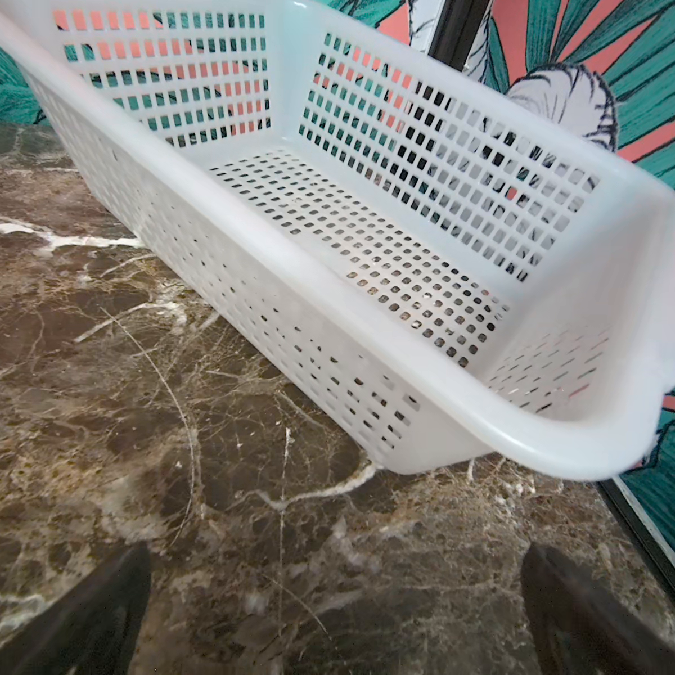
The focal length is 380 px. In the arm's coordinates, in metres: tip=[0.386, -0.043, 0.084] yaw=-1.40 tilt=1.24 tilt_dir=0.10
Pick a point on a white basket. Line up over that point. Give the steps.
White basket: pixel (452, 265)
Spot straight below the gripper: (296, 623)
Gap right in the image ≈ 0.111 m
Gap up in the image ≈ 0.234 m
Image right, in the arm's axes = (cos(yaw), sin(yaw)) = (cos(-1.40), sin(-1.40)) = (0.170, -0.985)
Image up, in the arm's axes = (-sin(yaw), cos(yaw)) = (0.985, 0.170)
Move = gap right × image right + gap up × image up = 0.111 × (0.170, -0.985) + 0.234 × (0.985, 0.170) = (0.249, -0.070) m
New position = tip + move = (0.386, -0.043) + (0.249, -0.070) = (0.635, -0.113) m
Distance to move = √(0.249² + (-0.070)²) = 0.259 m
Lined up already (within 0.02 m)? 0.259 ≥ 0.02, so no
